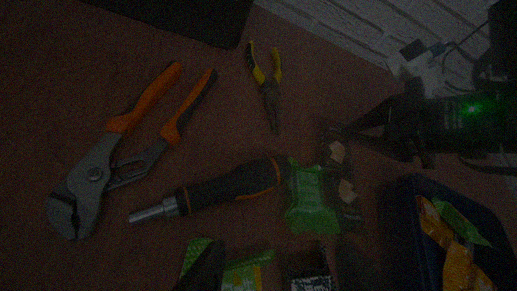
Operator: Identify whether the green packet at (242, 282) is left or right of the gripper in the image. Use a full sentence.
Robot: The lateral correction needed for the green packet at (242, 282) is to the left.
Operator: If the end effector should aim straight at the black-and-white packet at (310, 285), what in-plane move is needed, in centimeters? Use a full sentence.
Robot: Pointing the fingers straight at the black-and-white packet at (310, 285) calls for a shift of 2.6 cm right and 11.4 cm down.
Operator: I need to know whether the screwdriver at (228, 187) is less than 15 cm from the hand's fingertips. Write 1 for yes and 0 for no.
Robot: 1
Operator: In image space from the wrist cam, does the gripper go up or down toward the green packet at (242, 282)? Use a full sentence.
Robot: In the wrist camera image, pointing straight at the green packet at (242, 282) requires the gripper to move down.
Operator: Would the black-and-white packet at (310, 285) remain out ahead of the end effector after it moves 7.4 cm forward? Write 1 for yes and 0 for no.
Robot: 0
